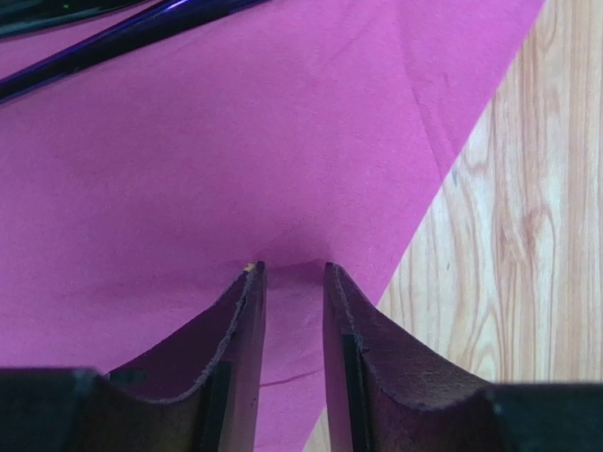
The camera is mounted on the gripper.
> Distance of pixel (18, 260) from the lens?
In this image, the depth of pixel (18, 260) is roughly 14.5 centimetres.
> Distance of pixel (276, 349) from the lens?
In this image, the depth of pixel (276, 349) is roughly 16.2 centimetres.
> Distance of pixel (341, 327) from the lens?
In this image, the depth of pixel (341, 327) is roughly 9.9 centimetres.
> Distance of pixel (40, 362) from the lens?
In this image, the depth of pixel (40, 362) is roughly 15.8 centimetres.
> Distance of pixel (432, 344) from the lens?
In this image, the depth of pixel (432, 344) is roughly 17.1 centimetres.
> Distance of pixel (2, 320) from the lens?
In this image, the depth of pixel (2, 320) is roughly 15.1 centimetres.
